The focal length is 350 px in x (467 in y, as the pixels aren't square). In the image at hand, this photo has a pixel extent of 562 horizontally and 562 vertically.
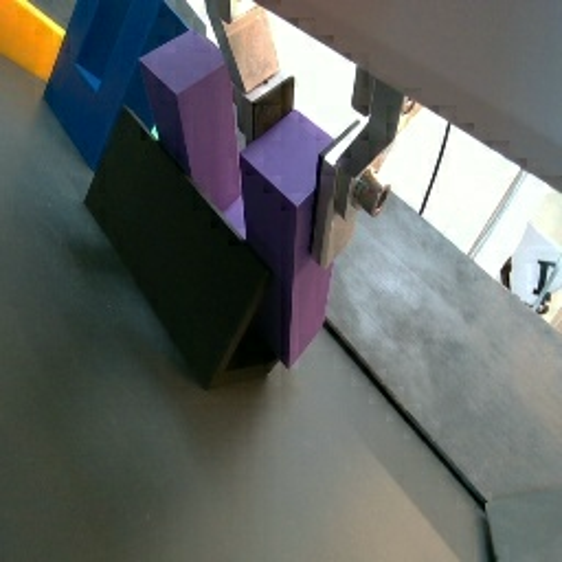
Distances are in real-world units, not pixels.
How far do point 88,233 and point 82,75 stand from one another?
138 millimetres

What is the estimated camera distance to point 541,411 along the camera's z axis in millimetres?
334

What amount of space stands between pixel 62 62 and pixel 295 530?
31.0 cm

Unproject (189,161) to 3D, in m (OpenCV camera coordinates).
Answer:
(-0.041, -0.044, 0.166)

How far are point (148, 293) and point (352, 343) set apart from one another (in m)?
0.240

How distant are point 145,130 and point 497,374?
0.367 meters

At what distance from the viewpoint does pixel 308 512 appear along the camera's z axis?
5.44 inches

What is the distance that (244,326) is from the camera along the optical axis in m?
0.149

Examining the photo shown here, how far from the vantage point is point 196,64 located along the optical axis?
0.503ft

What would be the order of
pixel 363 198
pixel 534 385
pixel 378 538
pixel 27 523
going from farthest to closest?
pixel 534 385, pixel 378 538, pixel 363 198, pixel 27 523

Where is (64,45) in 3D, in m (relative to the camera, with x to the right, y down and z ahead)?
(-0.170, -0.145, 0.276)

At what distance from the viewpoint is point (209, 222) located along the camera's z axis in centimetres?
15.6

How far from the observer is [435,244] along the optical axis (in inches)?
17.10

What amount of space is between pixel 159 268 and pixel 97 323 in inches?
1.60

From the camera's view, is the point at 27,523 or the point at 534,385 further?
the point at 534,385

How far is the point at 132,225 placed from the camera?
0.590 feet

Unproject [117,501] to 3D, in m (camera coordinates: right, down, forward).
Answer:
(-0.041, 0.043, 0.090)

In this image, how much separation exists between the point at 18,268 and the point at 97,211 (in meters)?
0.074

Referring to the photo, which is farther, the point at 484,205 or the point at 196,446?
the point at 484,205

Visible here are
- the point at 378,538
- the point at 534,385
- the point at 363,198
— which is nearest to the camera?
the point at 363,198

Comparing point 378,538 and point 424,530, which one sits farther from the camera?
point 424,530

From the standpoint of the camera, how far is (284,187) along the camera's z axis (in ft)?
0.390

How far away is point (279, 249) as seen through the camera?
13.5cm
